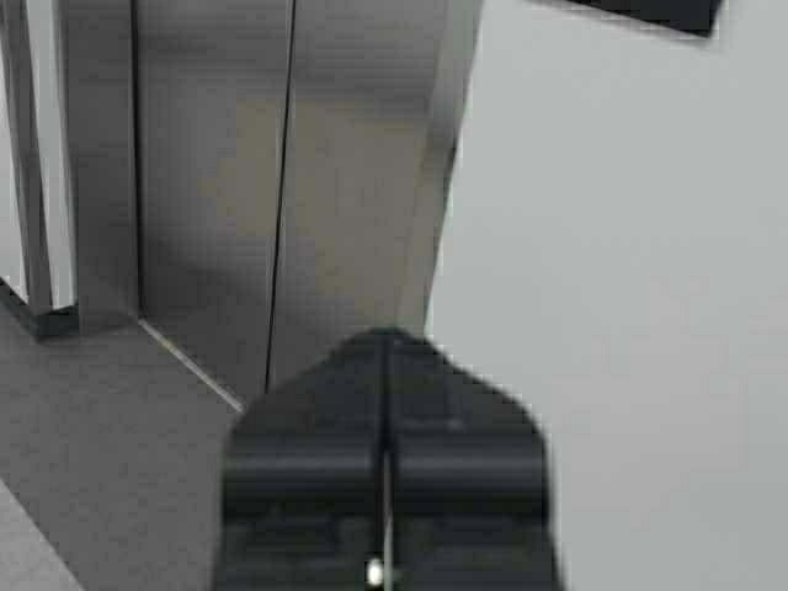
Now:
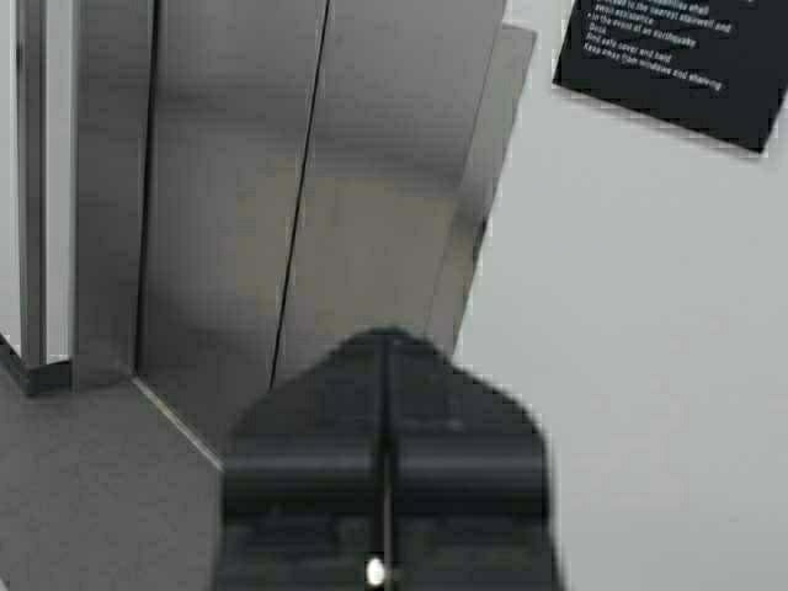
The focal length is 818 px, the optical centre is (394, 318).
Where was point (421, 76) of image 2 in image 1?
[395, 2]
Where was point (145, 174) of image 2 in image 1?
[135, 118]
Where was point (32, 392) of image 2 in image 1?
[41, 335]
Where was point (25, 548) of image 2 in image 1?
[46, 485]
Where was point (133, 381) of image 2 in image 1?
[139, 322]
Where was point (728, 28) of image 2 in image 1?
out of view
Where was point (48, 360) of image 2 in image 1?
[55, 303]
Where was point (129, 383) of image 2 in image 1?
[136, 324]
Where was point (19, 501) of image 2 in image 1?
[37, 442]
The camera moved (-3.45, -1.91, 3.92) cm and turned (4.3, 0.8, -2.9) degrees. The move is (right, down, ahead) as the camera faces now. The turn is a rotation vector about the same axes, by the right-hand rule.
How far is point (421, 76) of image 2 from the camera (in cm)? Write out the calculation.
Same point in image 1: (395, 2)
Lens distortion: small
Without the rotation = (395, 2) rotated by (-4.3, -0.8, 2.9) degrees = (398, 71)
Parallax in x = 398 - 421 = -23 px
Pixels from centre = 398 - 394 = 4 px
Depth = (focal length × move right - pixels from centre × move ahead) / parallax = (818 × (-3.45) - 4 × 3.92) / (-23) = (-2822.1 - 15.68) / (-23) = -2837.78 / (-23) = 123.4 cm
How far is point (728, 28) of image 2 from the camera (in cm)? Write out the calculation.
Same point in image 1: out of view, so can't triangulate
Depth ≈ 65.8 cm
